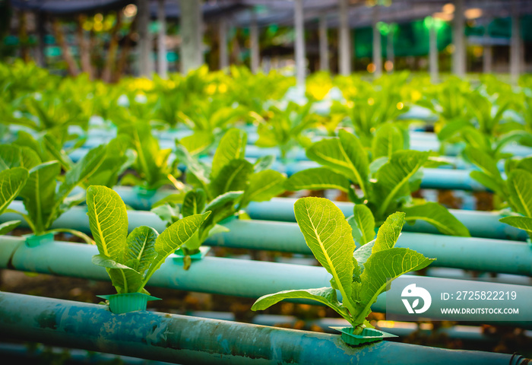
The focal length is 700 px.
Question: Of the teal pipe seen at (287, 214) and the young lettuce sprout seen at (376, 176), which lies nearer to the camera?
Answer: Of the two, the teal pipe seen at (287, 214) and the young lettuce sprout seen at (376, 176), the one nearest the camera is the young lettuce sprout.

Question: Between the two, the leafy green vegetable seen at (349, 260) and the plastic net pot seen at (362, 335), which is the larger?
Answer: Of the leafy green vegetable seen at (349, 260) and the plastic net pot seen at (362, 335), the bigger one in real life is the leafy green vegetable.

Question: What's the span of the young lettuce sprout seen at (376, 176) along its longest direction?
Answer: The physical length of the young lettuce sprout seen at (376, 176) comes to roughly 10.7 inches.

